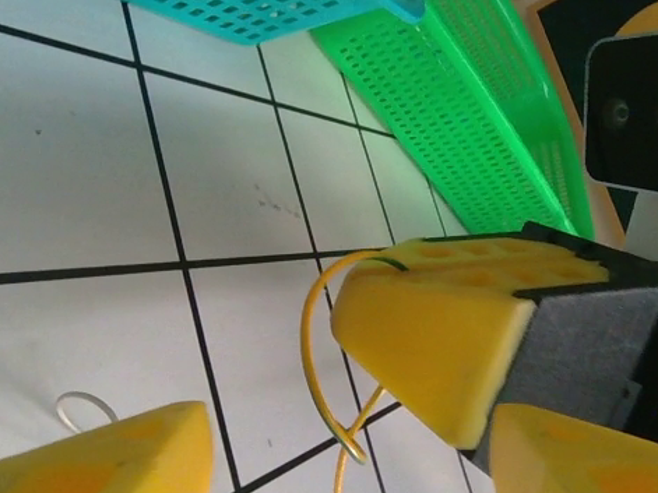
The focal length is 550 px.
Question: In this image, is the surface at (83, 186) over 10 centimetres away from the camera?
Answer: yes

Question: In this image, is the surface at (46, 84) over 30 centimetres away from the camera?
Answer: no

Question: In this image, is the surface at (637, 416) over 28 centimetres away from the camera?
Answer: no

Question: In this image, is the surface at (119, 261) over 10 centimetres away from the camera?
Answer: yes

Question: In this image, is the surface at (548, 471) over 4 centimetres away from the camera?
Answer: yes

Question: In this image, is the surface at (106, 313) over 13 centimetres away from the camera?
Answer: yes

